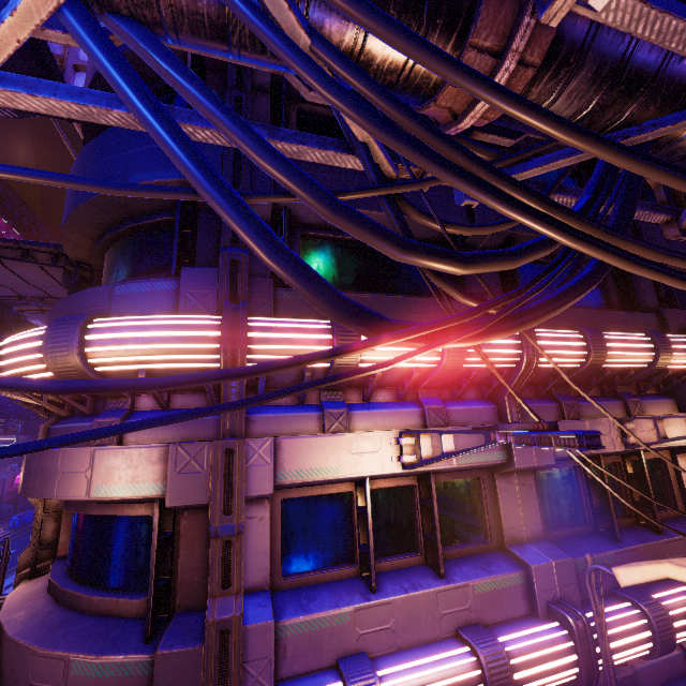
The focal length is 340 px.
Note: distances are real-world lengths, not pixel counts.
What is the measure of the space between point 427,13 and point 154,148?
4.76 meters

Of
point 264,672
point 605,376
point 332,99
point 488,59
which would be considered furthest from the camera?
point 605,376

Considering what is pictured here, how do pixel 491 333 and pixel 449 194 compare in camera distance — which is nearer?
pixel 491 333

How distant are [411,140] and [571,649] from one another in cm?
703

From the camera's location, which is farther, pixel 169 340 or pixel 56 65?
pixel 56 65

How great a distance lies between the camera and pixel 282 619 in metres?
4.54

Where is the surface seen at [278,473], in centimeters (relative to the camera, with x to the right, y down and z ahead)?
(-93, 187, 493)

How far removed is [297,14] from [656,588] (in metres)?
9.69

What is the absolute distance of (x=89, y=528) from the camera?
5.28m

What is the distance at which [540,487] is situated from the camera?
6.96m

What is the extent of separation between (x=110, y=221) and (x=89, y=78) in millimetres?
3416

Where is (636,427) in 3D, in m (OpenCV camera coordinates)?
(6.11, 1.75, 7.14)

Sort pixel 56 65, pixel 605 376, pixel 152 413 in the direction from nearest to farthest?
pixel 152 413, pixel 605 376, pixel 56 65

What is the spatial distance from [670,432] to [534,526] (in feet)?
12.9

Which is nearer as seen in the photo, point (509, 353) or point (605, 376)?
point (509, 353)

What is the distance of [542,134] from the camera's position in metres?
4.03

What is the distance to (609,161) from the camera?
109 inches

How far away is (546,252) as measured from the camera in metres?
3.36

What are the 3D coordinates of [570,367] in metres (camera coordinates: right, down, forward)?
(4.42, 0.47, 6.66)

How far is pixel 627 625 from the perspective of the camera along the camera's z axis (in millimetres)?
5352

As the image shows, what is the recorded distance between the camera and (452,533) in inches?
244

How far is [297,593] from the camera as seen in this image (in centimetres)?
500

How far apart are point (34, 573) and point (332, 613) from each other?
18.7 ft
